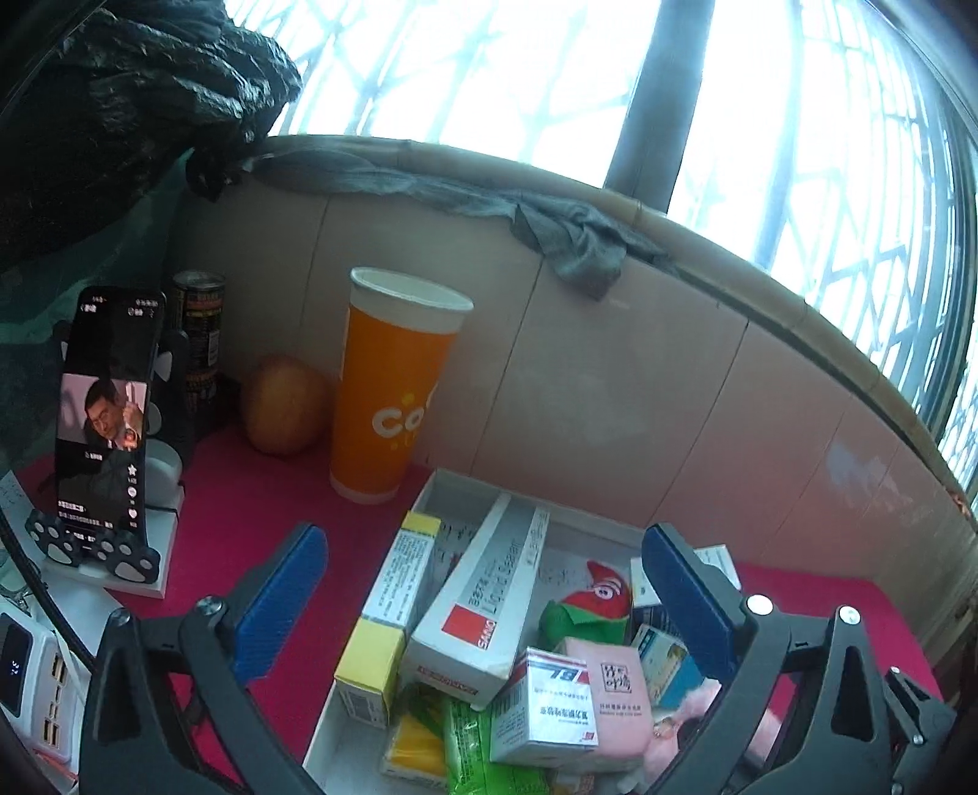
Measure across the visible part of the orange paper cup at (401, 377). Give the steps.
Physical size ≈ 17.8 cm
Endpoints: (387, 500), (413, 276)
Size in the image = √((413 − 387)² + (500 − 276)²) = 226 px
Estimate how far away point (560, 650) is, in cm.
16.6
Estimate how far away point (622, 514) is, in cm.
35.6
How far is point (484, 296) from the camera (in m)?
0.294
